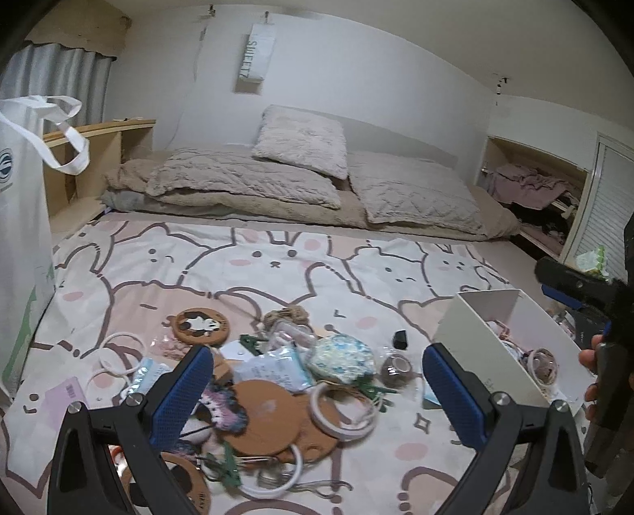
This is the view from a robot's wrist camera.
By what amount is the surface at x=324, y=157 deeper than the surface at x=313, y=404 in inches? It's 26.8 in deeper.
distance from the surface at x=313, y=404 to the surface at x=408, y=352 in inches? I get 8.6 in.
Figure out the depth difference between the surface at x=304, y=347 and the closer surface at x=193, y=378
In inches, please. I'd say 10.2 in.
nearer the camera? the surface at x=288, y=296 or the surface at x=463, y=405 That's the surface at x=463, y=405.
